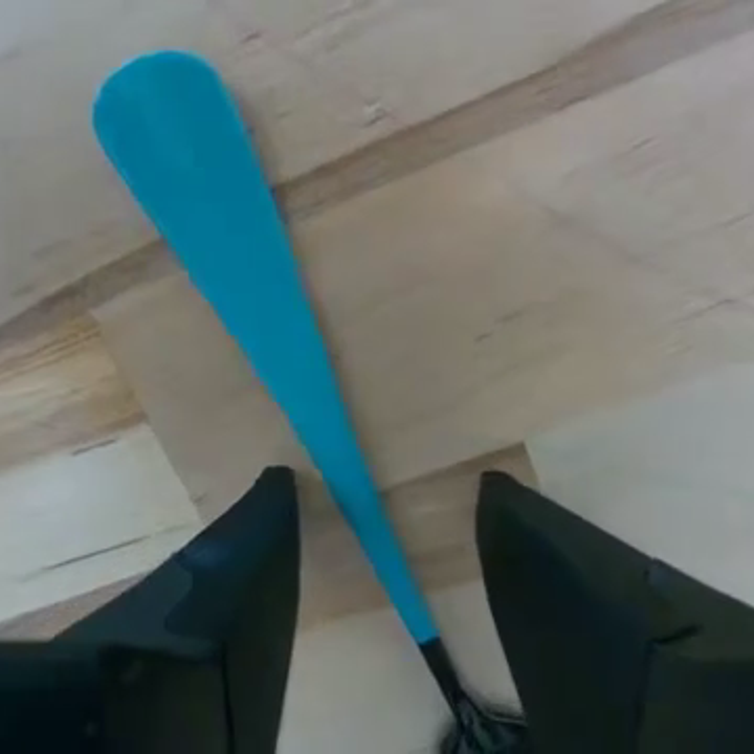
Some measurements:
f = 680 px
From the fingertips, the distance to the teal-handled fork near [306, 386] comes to 37mm.
